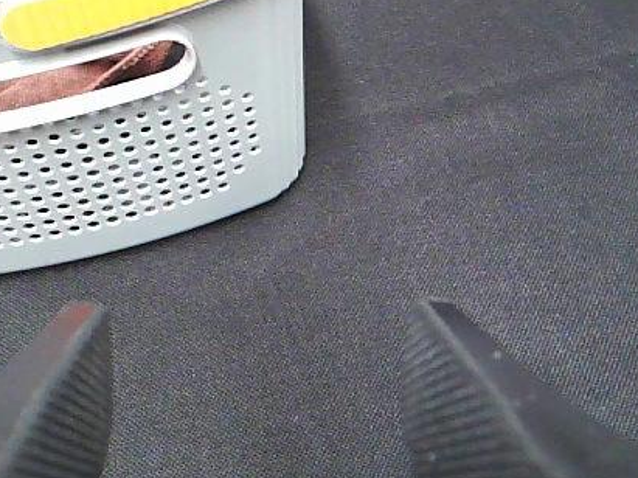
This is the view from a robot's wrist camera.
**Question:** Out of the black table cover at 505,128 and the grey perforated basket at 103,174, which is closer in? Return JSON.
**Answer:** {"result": "grey perforated basket"}

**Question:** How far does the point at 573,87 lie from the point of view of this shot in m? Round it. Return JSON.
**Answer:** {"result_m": 0.49}

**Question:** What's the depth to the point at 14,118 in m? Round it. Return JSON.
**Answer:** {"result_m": 0.32}

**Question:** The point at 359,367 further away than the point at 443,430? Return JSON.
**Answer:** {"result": true}

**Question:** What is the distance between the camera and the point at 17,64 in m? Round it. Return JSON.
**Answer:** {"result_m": 0.30}

